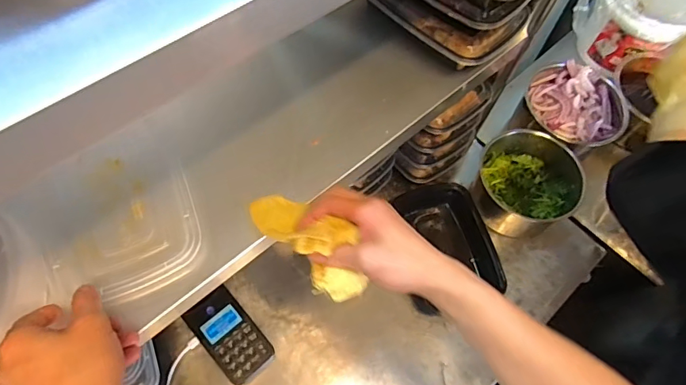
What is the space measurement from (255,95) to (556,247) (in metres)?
0.57

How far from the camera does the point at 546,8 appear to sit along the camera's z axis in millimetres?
570

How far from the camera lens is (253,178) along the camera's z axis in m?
0.49

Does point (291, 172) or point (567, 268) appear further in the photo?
point (567, 268)

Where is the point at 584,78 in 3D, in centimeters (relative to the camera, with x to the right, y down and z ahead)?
(41.4, -19.6, 79.1)

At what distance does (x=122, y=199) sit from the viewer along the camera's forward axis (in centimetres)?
46.5

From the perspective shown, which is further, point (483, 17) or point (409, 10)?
point (409, 10)

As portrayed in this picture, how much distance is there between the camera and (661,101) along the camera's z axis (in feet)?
1.93

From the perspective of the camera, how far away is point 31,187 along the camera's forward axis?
47.5 cm

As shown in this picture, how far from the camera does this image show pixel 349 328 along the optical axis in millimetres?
691

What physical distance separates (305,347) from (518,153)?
0.48 meters

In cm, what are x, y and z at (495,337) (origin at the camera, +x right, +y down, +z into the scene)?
(12.7, 12.0, 38.2)

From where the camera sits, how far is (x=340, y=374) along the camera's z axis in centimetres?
66.7

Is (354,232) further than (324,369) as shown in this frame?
No

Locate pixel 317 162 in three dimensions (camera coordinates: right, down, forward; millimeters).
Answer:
(-28, -32, 504)

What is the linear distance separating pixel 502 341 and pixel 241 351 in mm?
394

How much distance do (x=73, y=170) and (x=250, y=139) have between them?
0.18 m

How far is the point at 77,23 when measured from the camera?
204mm

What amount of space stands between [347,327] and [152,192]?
36.3 centimetres

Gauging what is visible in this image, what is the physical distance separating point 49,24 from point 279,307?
0.56 meters

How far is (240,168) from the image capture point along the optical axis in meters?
0.49

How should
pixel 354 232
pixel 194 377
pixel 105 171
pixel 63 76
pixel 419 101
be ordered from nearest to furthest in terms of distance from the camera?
pixel 63 76
pixel 354 232
pixel 105 171
pixel 419 101
pixel 194 377

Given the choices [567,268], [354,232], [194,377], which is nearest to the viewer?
[354,232]
